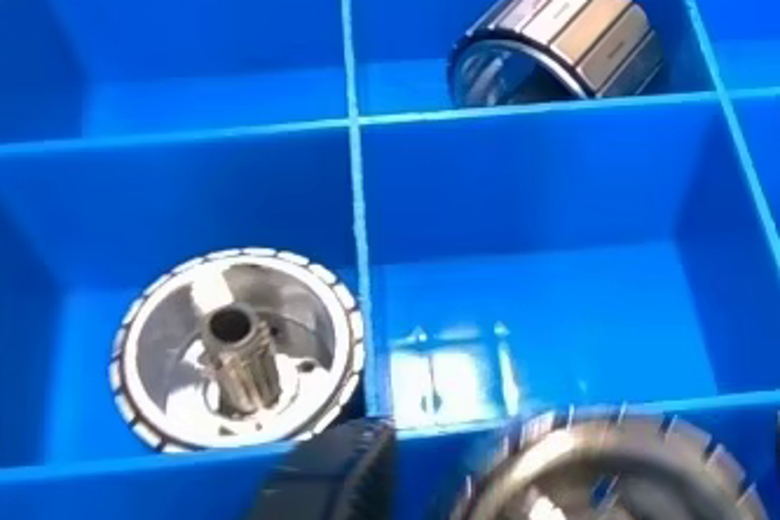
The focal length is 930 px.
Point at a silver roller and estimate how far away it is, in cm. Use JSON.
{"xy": [565, 36], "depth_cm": 14.8}
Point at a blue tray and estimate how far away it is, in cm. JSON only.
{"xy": [76, 94], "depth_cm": 16.5}
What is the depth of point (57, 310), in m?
0.15
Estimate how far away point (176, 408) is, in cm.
12.3
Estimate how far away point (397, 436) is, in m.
0.11
